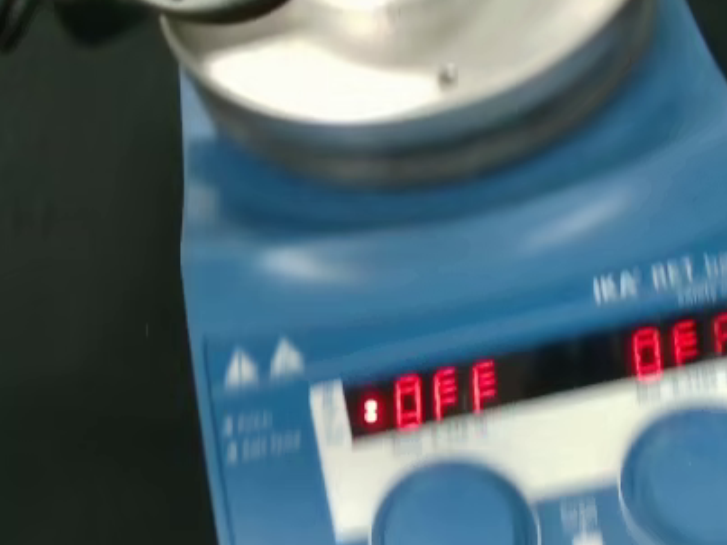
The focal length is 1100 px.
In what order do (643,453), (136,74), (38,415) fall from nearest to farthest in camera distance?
1. (643,453)
2. (38,415)
3. (136,74)

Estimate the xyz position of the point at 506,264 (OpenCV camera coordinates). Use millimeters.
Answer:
(39, -2, 297)

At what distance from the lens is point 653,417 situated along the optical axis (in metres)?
0.271

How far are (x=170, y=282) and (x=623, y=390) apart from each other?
16.9 centimetres

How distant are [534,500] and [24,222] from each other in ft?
0.748

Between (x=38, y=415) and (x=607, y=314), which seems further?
(x=38, y=415)

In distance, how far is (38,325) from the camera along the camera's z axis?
37.7 cm

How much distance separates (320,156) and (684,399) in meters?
0.117

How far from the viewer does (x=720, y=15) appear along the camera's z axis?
16.00 inches

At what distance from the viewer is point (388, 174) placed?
306 millimetres

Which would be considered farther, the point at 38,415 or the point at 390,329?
the point at 38,415

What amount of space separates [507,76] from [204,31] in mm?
89

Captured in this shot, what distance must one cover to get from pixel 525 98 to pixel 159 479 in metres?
0.156

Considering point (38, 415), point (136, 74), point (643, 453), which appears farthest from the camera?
point (136, 74)

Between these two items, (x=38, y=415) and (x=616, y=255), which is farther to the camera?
(x=38, y=415)

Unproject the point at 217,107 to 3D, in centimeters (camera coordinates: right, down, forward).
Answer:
(-4.1, -4.7, 31.8)

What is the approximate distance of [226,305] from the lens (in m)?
0.308

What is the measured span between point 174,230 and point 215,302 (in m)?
0.091

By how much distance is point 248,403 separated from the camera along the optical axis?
293 mm

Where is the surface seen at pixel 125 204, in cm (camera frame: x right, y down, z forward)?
(-8.6, -2.4, 40.4)

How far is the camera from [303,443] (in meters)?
0.285

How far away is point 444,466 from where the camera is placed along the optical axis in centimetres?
27.6

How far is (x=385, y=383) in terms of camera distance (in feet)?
0.946
